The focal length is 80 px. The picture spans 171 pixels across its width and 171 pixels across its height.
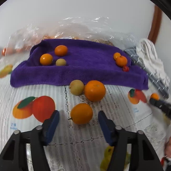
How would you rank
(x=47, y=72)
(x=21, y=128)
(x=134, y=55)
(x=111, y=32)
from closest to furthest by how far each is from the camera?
1. (x=21, y=128)
2. (x=47, y=72)
3. (x=111, y=32)
4. (x=134, y=55)

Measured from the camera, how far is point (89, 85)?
0.14 metres

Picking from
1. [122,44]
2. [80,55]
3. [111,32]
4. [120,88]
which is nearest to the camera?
[120,88]

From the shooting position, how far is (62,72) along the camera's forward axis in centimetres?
14.4

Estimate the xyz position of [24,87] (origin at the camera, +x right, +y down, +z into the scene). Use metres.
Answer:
(-0.129, 0.001, 0.137)

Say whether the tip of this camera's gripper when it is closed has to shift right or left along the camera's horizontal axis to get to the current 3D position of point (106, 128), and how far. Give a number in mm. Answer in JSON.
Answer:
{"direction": "right", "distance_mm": 35}

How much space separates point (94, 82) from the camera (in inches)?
5.57

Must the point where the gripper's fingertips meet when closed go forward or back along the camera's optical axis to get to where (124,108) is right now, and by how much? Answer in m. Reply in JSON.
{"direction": "forward", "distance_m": 0.026}

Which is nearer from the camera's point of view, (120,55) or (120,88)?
(120,88)

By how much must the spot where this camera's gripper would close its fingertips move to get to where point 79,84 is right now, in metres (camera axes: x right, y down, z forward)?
(0.000, -0.046, 0.014)

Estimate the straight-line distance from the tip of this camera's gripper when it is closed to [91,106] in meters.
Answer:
0.03

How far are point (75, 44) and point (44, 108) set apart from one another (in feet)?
0.89

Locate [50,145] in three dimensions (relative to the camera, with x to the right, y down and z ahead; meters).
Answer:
(-0.047, 0.083, 0.082)

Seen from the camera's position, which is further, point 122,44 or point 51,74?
point 122,44

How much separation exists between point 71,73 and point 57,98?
0.176 feet

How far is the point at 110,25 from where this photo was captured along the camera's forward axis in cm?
30.7

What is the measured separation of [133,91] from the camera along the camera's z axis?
195 millimetres

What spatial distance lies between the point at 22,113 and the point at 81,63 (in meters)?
0.19

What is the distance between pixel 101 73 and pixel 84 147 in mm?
139

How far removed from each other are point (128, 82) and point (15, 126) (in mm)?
266

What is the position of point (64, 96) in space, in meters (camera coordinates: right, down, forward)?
(-0.039, 0.019, 0.145)

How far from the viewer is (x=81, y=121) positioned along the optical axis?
0.334 ft

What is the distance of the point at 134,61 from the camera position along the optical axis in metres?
0.33

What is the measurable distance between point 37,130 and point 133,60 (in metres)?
0.43

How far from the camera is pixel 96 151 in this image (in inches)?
3.47

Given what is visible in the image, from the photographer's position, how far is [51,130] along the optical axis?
0.07m

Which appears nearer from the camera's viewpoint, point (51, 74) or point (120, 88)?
point (51, 74)
